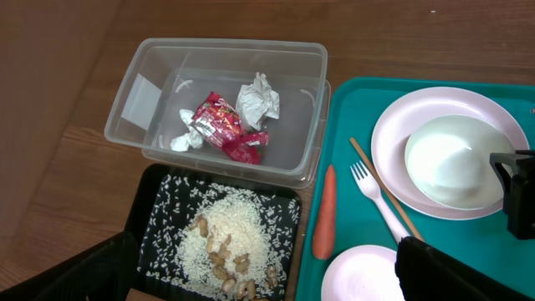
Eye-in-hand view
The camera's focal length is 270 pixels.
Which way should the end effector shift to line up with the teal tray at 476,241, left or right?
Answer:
Right
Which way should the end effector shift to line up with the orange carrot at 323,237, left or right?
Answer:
Right
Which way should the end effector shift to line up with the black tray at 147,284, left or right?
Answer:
Left
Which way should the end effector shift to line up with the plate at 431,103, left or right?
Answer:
Right
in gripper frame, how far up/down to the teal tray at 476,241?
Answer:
Down: 0.177 m
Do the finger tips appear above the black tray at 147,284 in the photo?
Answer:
Yes
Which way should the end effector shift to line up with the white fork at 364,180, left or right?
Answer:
Right
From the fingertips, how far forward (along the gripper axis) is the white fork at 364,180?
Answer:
0.258 m
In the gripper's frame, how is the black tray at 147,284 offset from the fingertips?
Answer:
Left: 0.191 m, down: 0.305 m, forward: 0.218 m
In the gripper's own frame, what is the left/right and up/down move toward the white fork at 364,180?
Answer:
Right: 0.137 m, down: 0.134 m
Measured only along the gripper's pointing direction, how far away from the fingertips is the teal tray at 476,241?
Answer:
0.183 m
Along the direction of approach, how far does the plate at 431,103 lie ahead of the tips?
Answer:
0.315 m
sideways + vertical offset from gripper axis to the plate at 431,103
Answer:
Right: 0.238 m, down: 0.038 m
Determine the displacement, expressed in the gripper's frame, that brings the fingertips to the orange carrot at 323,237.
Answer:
Right: 0.074 m, down: 0.190 m, forward: 0.203 m
